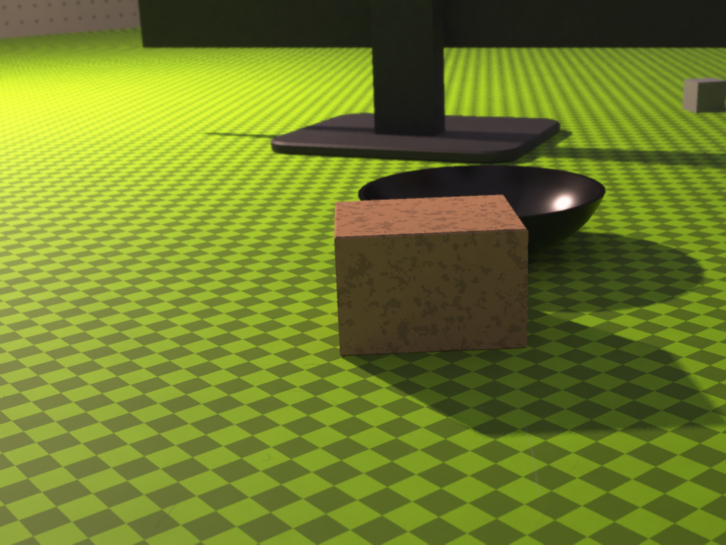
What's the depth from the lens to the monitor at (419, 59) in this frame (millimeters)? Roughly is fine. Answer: It's 831 millimeters away.
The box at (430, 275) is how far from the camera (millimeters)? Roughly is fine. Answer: Somewhere near 403 millimeters.
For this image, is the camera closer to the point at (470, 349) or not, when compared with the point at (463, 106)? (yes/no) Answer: Yes
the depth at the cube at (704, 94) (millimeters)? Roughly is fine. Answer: Looks like 968 millimeters.
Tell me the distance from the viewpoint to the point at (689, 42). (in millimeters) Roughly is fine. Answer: I'd say 765 millimeters.
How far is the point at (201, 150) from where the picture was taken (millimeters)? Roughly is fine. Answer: I'd estimate 884 millimeters.
